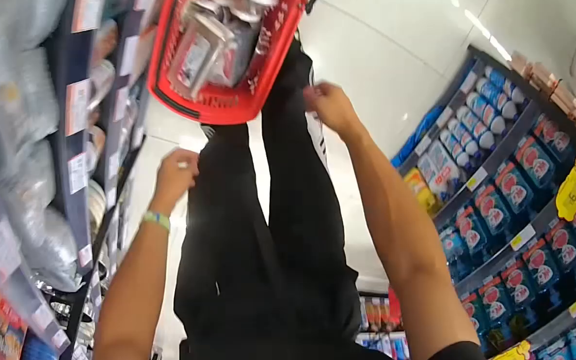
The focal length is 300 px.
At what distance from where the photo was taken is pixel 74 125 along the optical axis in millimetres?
372

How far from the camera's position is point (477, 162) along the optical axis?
101.3cm

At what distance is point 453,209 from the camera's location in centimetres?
105.1

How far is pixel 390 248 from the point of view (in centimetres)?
36.5

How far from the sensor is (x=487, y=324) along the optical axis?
2.404ft

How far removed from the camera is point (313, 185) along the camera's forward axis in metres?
0.585

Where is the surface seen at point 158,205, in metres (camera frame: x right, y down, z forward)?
(-0.211, 0.042, 0.456)

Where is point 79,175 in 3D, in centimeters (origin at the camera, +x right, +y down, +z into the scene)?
(-37.7, -0.8, 44.7)

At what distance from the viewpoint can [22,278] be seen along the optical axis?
0.258 meters

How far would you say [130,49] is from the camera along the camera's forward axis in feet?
1.765

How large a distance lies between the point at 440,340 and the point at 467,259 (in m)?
0.884

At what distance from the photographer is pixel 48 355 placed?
0.472 m

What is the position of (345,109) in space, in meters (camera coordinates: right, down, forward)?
(0.097, -0.114, 0.478)
